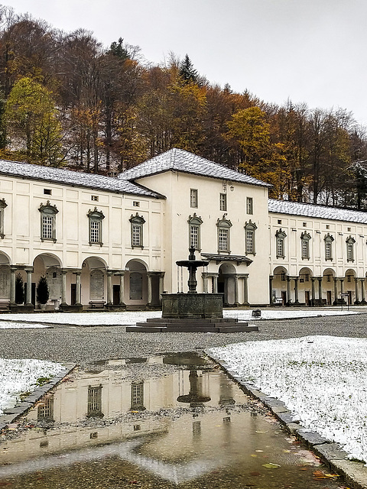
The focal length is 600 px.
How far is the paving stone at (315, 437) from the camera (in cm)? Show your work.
Endpoints: (298, 430), (327, 442)
Real size: about 28.4 cm
Size in pixels = sqrt((327 - 298)^2 + (442 - 430)^2) = 31 px
Depth = focal length * real size / size in pixels = 600 * 28.4 / 31 = 549.7 cm
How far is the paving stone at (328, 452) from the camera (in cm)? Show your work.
Endpoints: (316, 452), (344, 451)
Real size: about 22.6 cm
Size in pixels = sqrt((344 - 316)^2 + (452 - 451)^2) = 28 px
Depth = focal length * real size / size in pixels = 600 * 22.6 / 28 = 484.3 cm
